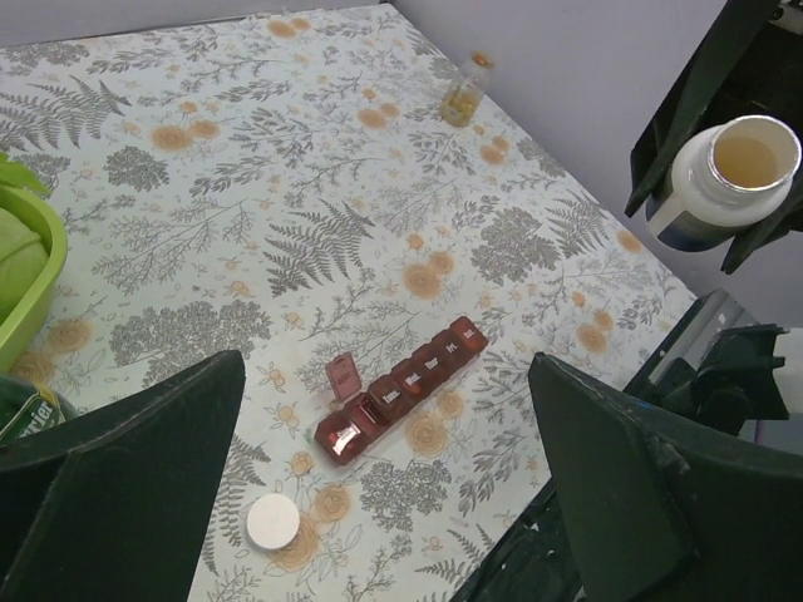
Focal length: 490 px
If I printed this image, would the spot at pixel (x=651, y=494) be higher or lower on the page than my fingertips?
lower

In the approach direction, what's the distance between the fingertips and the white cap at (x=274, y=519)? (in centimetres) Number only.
2.7

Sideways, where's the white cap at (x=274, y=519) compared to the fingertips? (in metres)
left: 0.085

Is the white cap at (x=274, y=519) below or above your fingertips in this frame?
below

